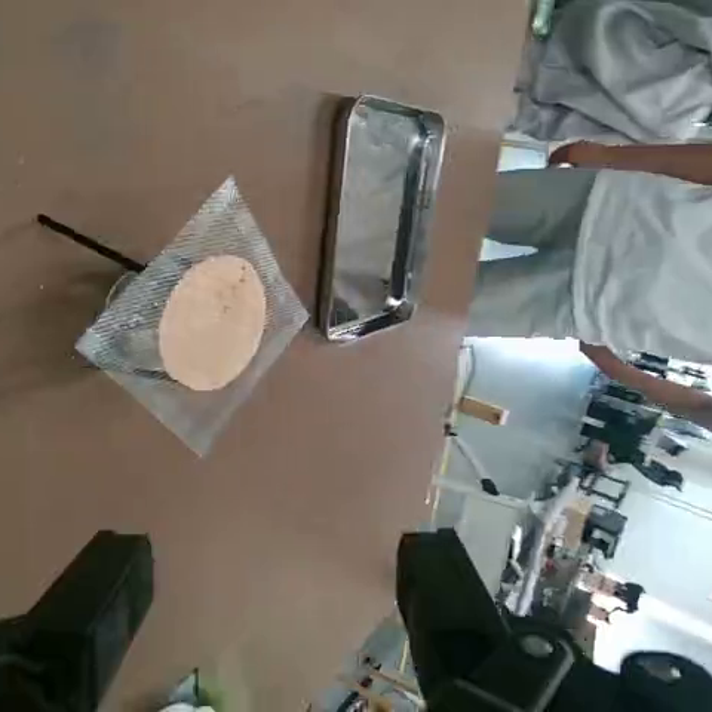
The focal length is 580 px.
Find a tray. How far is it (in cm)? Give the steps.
Position in the image: (383, 214)
Endpoints: (356, 338), (396, 102)
Apparent size = √((396 − 356)² + (338 − 102)²) = 239 px
Actual size ≈ 26.8 cm
Depth = focal length × actual size / apparent size = 580 × 26.8 / 239 = 65.0 cm
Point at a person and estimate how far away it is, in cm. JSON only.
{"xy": [666, 223], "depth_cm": 109.3}
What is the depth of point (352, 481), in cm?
82.6
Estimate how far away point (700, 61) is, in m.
1.462
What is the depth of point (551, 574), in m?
2.719
